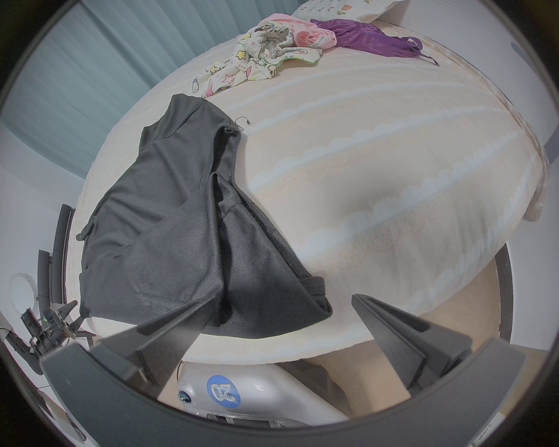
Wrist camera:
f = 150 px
what depth is the spot at (407, 220) at
Give it in millimetres. A rough figure will do.
98
What's the distance to the spot at (339, 249) from the camera position (millimetres)? A rough figure will do.
106
Which is nearest the camera out of the spot at (271, 88) and the spot at (182, 231)?
spot at (182, 231)
